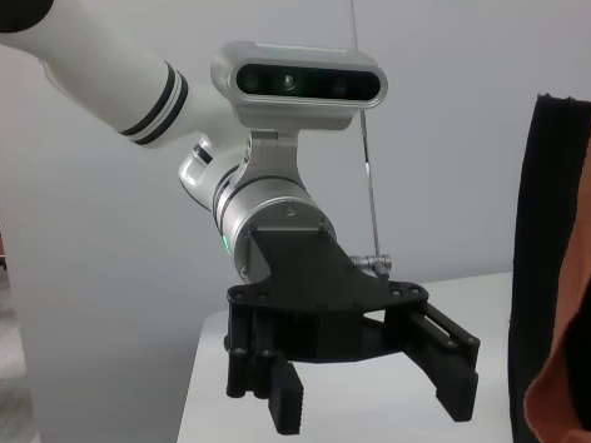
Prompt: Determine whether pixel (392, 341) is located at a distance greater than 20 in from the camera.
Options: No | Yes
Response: No

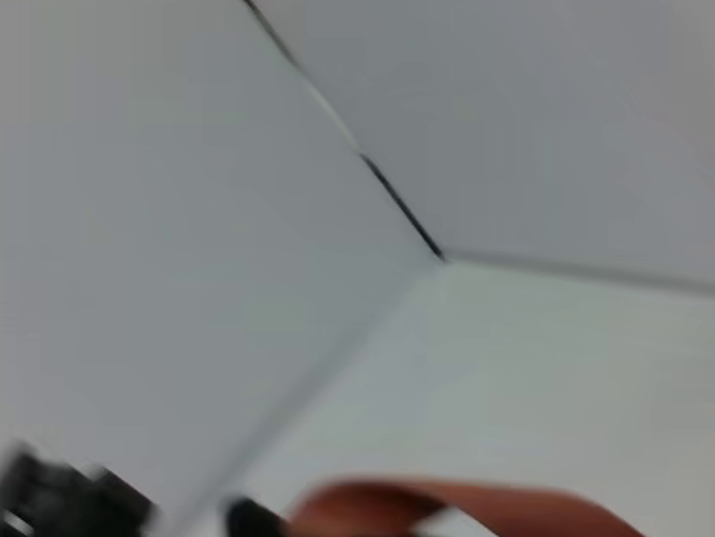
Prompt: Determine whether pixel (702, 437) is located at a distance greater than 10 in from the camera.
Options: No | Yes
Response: Yes

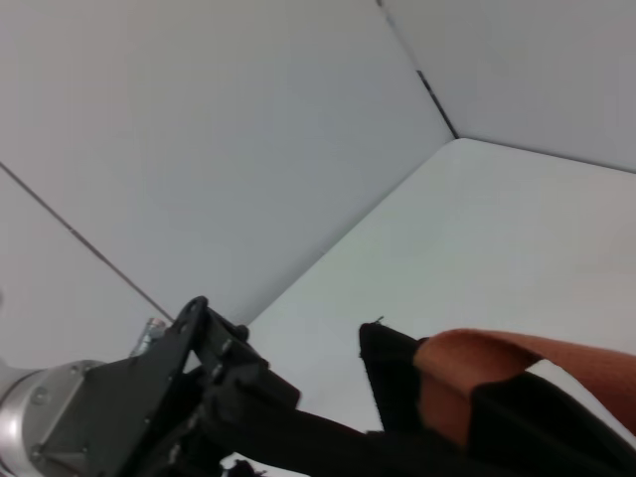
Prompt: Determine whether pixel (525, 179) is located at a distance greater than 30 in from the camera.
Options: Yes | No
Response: No

